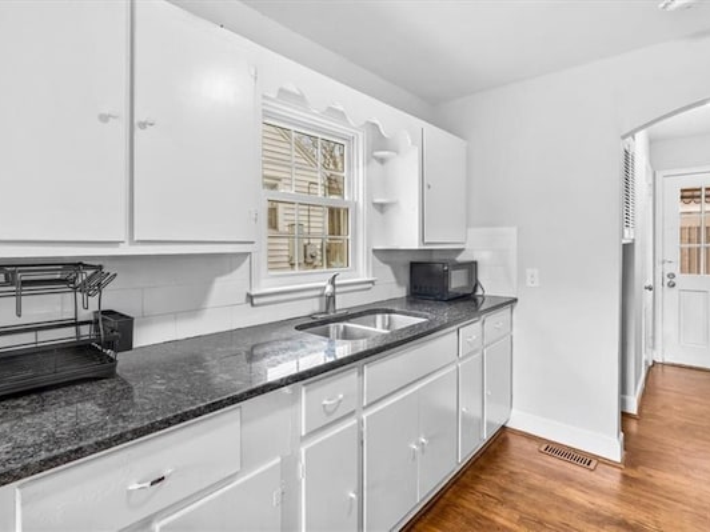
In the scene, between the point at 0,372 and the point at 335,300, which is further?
the point at 335,300

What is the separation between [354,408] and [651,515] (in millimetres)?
1704

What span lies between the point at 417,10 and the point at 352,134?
2.60ft

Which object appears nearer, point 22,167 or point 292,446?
point 22,167

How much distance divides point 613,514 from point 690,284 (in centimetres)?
345

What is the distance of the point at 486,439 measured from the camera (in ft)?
8.66

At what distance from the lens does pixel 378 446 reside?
5.55 ft

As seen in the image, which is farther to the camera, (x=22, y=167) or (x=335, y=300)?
(x=335, y=300)

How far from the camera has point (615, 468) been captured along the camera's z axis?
2.56 meters

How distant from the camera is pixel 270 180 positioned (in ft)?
7.26

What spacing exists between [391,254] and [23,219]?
7.27 feet

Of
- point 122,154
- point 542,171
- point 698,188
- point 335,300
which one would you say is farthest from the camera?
point 698,188

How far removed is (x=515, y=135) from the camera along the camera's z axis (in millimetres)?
2998

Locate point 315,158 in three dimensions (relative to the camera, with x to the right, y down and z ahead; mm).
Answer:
(-242, -650, 2490)

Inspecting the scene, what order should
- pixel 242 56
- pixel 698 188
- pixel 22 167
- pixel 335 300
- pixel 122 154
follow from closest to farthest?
pixel 22 167, pixel 122 154, pixel 242 56, pixel 335 300, pixel 698 188

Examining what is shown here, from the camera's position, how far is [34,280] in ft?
3.90

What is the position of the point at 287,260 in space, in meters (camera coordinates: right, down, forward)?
(-0.38, -0.03, 2.31)

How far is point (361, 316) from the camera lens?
8.00 ft

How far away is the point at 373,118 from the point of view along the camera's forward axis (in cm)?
228

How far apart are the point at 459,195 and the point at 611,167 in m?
0.91

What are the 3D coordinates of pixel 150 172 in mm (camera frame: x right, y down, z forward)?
(-639, -291, 1259)

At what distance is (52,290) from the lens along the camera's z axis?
1.32 metres

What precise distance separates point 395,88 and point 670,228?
3.59m
